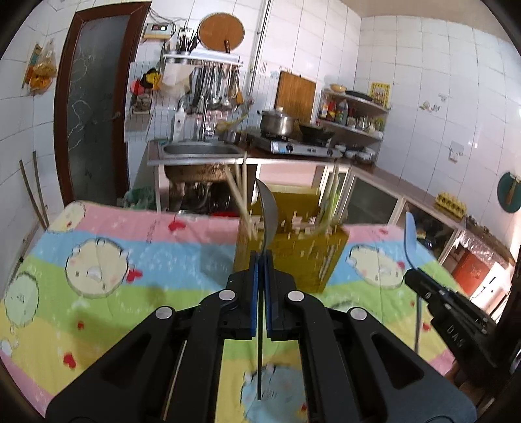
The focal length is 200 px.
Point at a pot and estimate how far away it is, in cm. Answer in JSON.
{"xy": [276, 122], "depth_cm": 128.9}
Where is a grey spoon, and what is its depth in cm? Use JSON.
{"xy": [268, 211], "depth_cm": 14.0}
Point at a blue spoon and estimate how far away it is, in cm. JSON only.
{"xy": [410, 233], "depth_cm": 16.8}
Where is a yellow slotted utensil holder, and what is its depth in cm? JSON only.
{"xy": [292, 257], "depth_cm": 26.5}
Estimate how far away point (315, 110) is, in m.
1.839
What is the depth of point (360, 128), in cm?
172.2
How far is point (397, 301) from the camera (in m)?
0.302
